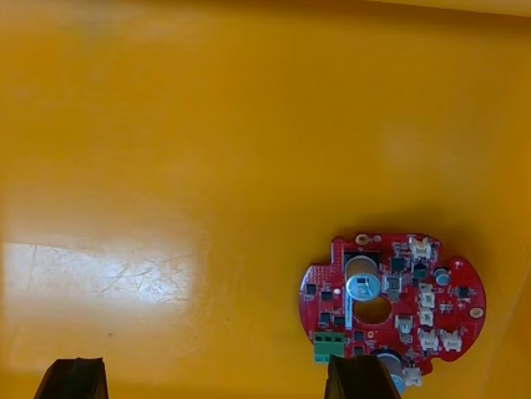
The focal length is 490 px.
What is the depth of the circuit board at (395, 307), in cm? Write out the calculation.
Real size ~ 9.2 cm
Endpoints: (304, 275), (477, 336)
Apparent size = sqrt((477 - 304)**2 + (336 - 275)**2) = 183 px
Depth = focal length * real size / apparent size = 490 * 9.2 / 183 = 24.6 cm
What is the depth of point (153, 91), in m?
0.22
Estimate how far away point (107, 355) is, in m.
0.28
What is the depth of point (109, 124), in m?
0.23
